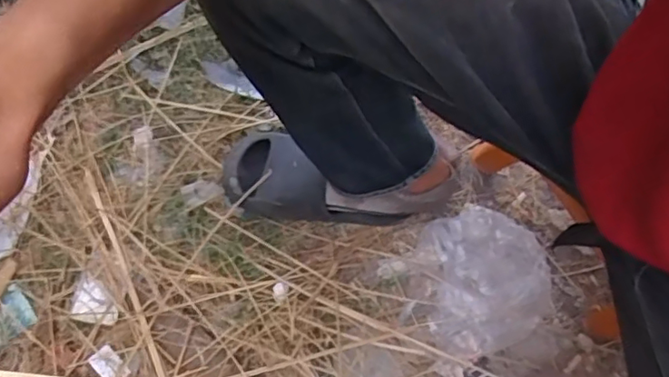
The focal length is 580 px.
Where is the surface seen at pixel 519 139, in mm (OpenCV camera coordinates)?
(160, -42, 499)

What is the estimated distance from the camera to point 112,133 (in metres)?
0.841

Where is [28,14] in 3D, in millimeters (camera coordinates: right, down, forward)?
(-149, -85, 281)

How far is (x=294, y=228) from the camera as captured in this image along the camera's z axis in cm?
83.4

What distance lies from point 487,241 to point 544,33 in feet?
1.335

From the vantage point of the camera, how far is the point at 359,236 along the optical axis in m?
0.832

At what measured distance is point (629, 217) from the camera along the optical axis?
445 millimetres

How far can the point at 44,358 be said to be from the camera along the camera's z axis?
74.3 centimetres

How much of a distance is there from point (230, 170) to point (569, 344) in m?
0.527

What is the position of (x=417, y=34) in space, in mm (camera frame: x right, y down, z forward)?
(62, -117, 435)

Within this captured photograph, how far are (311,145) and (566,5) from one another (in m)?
0.288

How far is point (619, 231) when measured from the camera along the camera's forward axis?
1.525 feet

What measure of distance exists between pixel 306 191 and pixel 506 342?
1.093ft

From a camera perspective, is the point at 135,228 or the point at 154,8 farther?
the point at 135,228

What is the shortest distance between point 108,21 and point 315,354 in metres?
0.538

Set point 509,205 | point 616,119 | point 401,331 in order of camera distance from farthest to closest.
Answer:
point 509,205 > point 401,331 > point 616,119

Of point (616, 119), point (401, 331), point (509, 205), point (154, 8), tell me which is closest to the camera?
point (154, 8)

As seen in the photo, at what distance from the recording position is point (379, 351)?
0.766 m

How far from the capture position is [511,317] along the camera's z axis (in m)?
0.764

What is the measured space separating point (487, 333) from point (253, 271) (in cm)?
32.3

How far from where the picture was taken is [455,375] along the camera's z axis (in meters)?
0.778

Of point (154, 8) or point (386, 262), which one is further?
point (386, 262)
